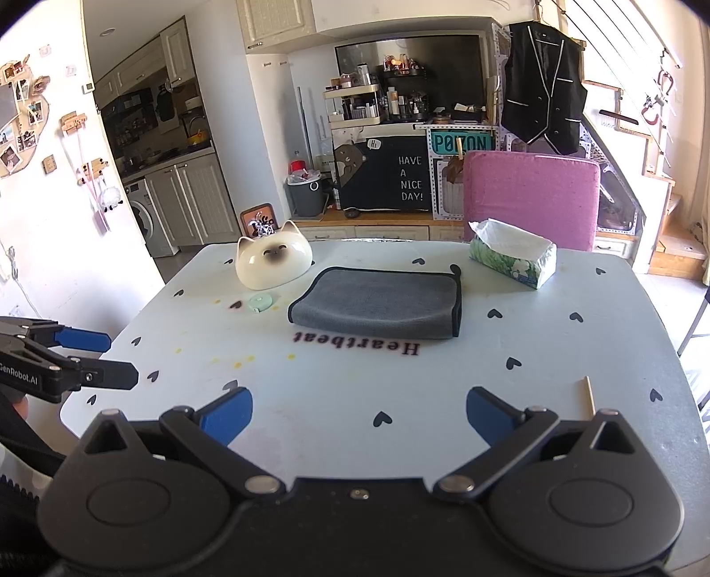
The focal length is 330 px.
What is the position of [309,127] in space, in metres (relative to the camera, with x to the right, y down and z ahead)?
(-0.401, -1.371, 2.227)

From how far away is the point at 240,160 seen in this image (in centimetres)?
201.3

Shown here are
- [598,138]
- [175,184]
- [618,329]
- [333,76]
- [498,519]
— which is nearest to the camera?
[498,519]

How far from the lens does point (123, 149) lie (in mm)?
2587

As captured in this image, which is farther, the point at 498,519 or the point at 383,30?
the point at 383,30

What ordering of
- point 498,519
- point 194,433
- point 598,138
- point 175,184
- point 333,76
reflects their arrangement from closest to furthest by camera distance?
point 498,519
point 194,433
point 598,138
point 333,76
point 175,184

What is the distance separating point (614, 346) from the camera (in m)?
0.435

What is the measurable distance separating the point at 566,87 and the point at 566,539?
1.884 metres

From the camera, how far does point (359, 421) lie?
1.402ft

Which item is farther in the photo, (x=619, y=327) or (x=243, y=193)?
(x=243, y=193)

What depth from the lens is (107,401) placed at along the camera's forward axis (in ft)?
1.615

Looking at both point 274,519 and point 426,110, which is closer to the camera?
point 274,519

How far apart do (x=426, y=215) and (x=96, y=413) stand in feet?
6.439

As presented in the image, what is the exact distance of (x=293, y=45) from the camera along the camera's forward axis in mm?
1567

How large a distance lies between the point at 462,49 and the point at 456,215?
1.133 meters

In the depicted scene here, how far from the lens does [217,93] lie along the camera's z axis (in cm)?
169.1

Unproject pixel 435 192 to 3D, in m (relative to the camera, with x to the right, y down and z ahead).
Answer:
(0.432, -0.684, 1.853)

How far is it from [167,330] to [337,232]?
5.465ft

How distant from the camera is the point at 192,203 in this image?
2.380m

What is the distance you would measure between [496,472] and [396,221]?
2075mm

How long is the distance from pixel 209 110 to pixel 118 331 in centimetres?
161.0

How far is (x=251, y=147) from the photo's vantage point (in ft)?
6.334

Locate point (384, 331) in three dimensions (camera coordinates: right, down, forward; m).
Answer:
(0.036, 0.039, 0.541)
